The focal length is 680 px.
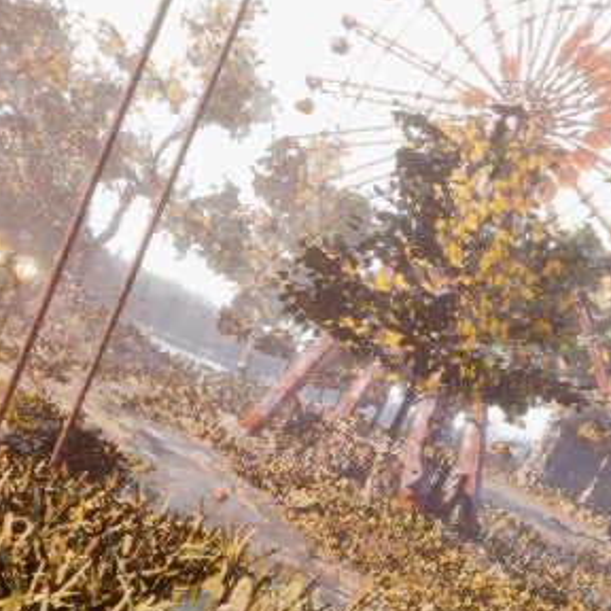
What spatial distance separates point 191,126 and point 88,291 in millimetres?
56751

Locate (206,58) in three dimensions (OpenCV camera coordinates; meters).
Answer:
(-9.89, -22.91, 72.70)

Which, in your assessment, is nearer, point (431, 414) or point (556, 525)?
point (431, 414)

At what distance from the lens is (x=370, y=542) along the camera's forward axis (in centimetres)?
2705

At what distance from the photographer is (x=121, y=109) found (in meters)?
11.4

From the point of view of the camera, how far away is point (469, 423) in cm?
4777

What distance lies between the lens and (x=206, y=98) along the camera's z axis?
44.6 ft

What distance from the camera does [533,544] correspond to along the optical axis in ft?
168

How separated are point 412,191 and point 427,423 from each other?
1384cm

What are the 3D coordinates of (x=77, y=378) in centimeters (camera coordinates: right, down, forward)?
(-1305, 437, 3809)

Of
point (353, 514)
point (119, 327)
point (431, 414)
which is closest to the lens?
point (353, 514)

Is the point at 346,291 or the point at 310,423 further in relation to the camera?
the point at 310,423

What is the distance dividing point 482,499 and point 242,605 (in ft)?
190

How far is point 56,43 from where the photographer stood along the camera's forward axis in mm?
84768

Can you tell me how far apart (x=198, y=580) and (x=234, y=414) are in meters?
46.7

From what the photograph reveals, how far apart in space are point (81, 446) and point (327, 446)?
28144 mm

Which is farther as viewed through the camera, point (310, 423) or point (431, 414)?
point (310, 423)

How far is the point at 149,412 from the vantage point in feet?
128

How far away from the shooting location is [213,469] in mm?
31571

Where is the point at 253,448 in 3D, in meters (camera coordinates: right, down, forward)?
(-3.38, 9.36, 42.46)

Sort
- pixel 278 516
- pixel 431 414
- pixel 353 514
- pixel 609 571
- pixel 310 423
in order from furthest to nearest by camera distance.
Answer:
pixel 609 571, pixel 310 423, pixel 431 414, pixel 353 514, pixel 278 516

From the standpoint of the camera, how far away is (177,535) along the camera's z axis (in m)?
10.8

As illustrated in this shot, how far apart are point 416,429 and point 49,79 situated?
42868 mm
